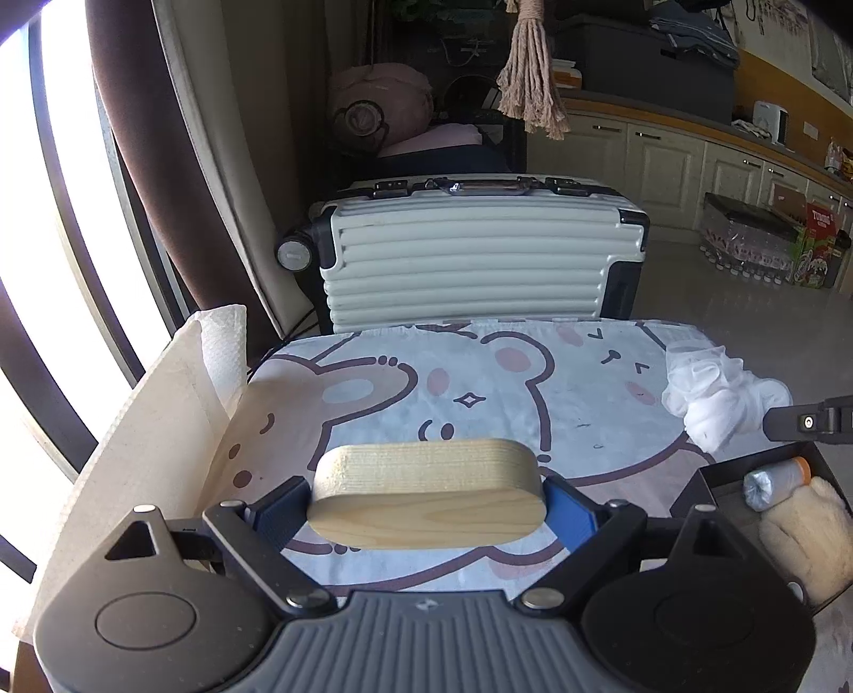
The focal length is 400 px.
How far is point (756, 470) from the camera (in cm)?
29.7
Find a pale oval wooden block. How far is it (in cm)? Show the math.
Location: (448, 494)
Edge pixels: (312, 500), (541, 490)
Size in pixels = √((541 − 312)² + (500 − 490)²) = 229 px
Physical size ≈ 7.8 cm
Depth = focal length × physical size ÷ size in pixels = 400 × 7.8 ÷ 229 = 13.6 cm
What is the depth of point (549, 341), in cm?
53.6
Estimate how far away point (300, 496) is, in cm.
12.9
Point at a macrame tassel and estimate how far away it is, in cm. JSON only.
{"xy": [525, 80], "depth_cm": 32.9}
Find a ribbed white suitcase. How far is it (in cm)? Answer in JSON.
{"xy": [454, 246], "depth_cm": 50.7}
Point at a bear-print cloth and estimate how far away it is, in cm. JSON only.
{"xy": [576, 391], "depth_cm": 46.8}
